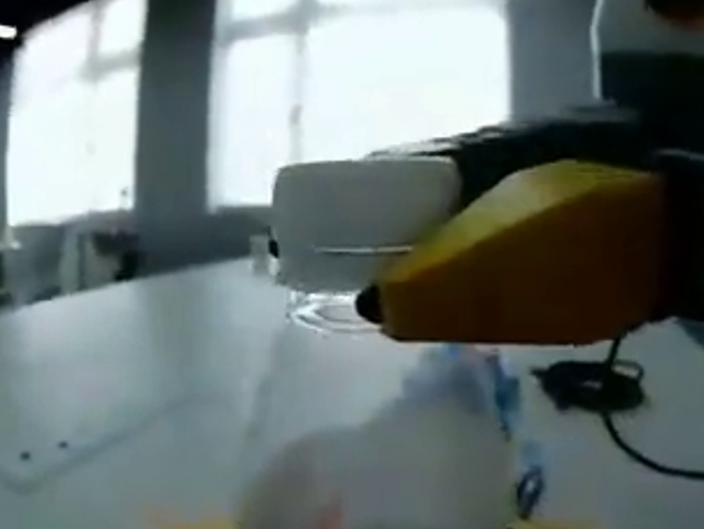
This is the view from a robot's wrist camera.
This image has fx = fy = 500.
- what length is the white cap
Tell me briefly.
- I'd guess 2.7 centimeters.
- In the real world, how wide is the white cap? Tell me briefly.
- It measures about 1.8 centimeters.
